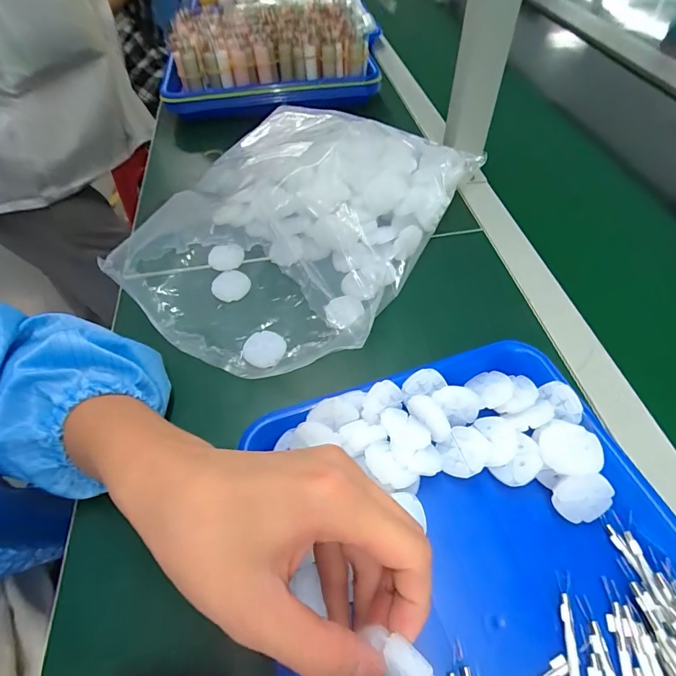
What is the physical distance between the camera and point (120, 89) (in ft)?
2.186

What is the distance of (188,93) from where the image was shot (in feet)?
2.050

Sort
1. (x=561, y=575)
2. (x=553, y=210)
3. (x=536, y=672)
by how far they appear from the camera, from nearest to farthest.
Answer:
(x=536, y=672) < (x=561, y=575) < (x=553, y=210)

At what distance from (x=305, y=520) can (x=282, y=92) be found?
658 millimetres

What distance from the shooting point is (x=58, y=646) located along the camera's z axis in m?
0.260

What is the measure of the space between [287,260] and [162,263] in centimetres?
13.4

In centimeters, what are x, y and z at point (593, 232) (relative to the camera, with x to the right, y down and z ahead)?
(35.7, -14.7, 57.7)

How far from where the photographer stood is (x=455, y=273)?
0.505 meters

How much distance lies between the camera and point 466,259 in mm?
488

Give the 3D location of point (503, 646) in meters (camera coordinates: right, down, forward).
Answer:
(0.093, 0.173, 0.231)

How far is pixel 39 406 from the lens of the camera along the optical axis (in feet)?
0.856

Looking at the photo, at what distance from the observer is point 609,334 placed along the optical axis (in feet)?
2.173

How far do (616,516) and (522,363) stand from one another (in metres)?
0.117

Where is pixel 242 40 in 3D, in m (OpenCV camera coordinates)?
(-0.162, -0.505, 0.699)

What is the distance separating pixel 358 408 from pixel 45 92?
29.27 inches

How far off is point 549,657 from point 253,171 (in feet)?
1.529

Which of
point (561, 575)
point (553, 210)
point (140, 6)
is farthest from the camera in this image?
point (140, 6)

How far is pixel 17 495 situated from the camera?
31.8cm

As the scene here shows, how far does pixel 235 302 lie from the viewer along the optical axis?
1.344 ft

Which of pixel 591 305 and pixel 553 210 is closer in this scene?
pixel 553 210

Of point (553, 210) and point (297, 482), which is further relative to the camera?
point (553, 210)

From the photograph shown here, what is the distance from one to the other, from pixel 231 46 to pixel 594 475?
73.8 centimetres
